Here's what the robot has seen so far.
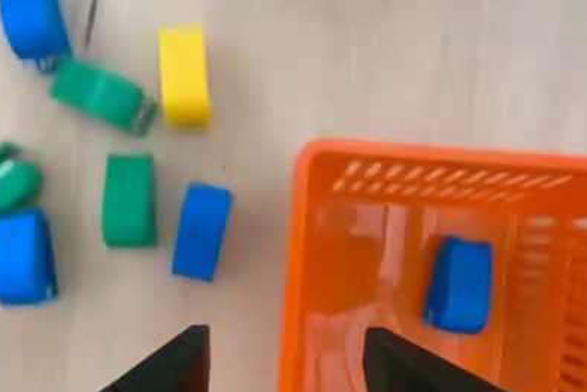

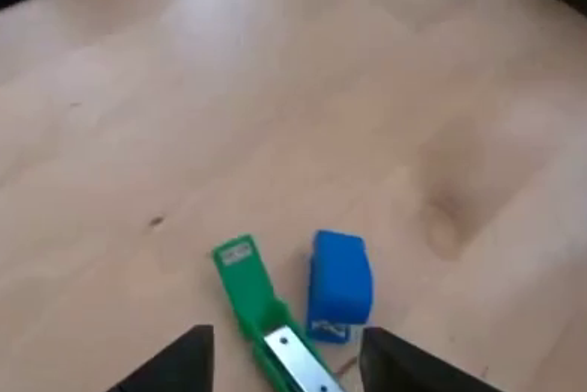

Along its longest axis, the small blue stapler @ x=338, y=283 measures 3.9 cm.
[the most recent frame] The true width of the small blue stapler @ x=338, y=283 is 2.1 cm.
